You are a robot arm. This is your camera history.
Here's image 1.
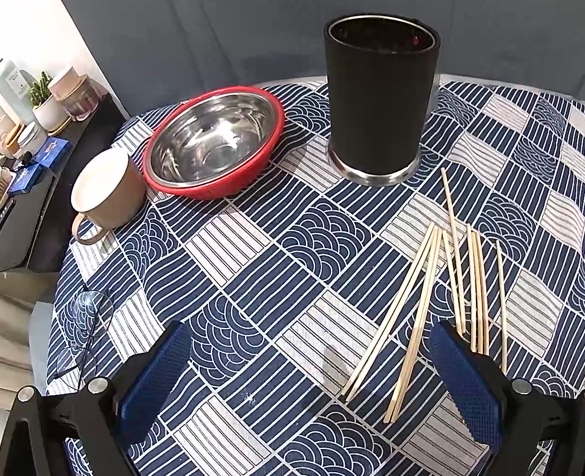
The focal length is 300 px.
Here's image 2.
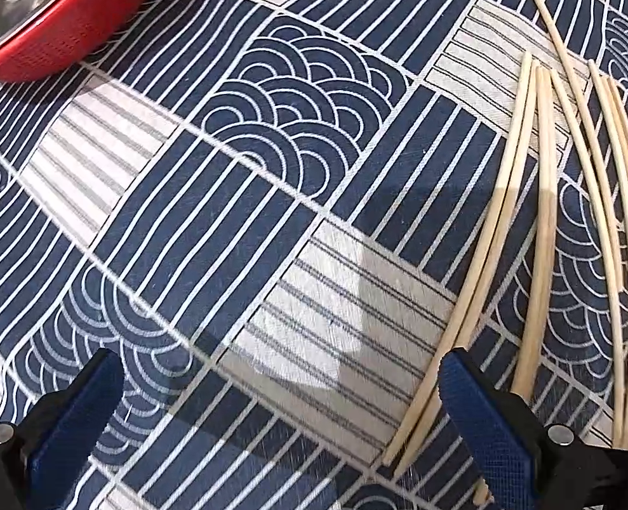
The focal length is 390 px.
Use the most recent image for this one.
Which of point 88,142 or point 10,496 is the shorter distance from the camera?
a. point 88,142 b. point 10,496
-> b
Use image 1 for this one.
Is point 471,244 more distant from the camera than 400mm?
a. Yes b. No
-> b
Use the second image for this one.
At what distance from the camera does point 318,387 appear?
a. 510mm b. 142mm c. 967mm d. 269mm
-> b
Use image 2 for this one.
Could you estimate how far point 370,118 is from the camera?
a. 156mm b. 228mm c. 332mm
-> a
